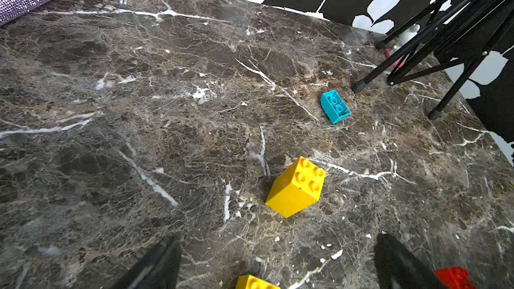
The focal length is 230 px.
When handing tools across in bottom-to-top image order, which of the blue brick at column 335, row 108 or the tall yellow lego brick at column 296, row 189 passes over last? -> the blue brick
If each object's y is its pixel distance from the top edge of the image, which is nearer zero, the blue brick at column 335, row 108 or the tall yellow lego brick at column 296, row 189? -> the blue brick
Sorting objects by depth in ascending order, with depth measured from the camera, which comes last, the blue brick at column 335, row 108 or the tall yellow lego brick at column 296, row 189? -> the blue brick
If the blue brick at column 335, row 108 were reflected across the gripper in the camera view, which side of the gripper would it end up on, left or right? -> left
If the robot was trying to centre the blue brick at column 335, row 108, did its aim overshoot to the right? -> no
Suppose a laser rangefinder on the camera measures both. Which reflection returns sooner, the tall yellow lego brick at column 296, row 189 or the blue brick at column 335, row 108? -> the tall yellow lego brick
